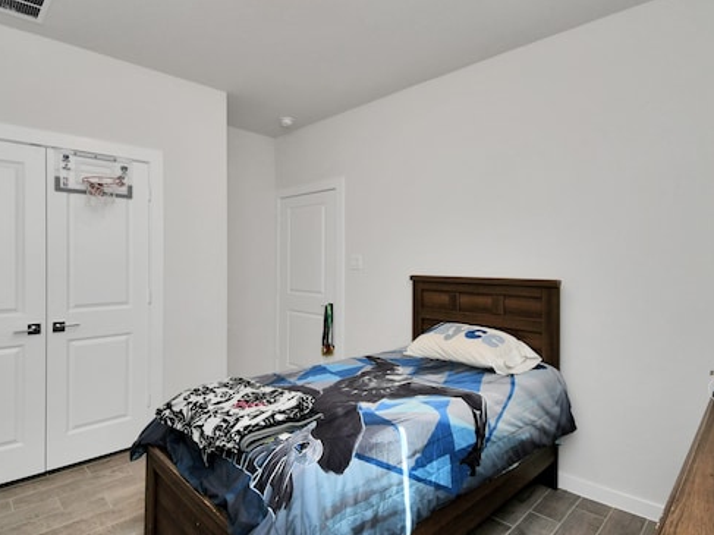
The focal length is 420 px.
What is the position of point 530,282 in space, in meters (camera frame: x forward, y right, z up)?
(2.60, 1.05, -0.09)

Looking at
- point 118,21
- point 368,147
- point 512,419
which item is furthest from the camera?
point 368,147

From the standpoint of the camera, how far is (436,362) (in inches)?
102

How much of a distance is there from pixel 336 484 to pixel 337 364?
4.05ft

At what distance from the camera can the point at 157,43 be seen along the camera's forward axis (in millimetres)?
2605

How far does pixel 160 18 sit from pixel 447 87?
6.31 ft

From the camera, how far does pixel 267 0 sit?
2187mm

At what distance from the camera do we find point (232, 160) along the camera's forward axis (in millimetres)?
4198

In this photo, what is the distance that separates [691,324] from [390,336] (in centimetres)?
193

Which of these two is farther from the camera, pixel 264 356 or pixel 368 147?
pixel 264 356

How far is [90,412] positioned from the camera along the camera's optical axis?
2.77 metres

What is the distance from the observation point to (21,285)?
8.21ft

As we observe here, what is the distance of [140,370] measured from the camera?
2.97 meters

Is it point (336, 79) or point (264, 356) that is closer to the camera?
point (336, 79)

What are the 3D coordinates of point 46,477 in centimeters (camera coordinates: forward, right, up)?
(259, -193, -130)

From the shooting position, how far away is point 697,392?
215 cm

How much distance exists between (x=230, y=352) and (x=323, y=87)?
2638mm

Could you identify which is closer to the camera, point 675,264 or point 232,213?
point 675,264

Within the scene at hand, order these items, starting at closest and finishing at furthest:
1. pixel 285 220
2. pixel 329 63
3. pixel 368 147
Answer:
pixel 329 63 → pixel 368 147 → pixel 285 220

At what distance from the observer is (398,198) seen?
3.43 metres

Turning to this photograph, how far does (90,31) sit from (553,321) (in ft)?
10.7

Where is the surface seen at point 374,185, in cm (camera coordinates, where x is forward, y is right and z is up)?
(361, 15, 70)

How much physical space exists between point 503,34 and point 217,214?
92.9 inches
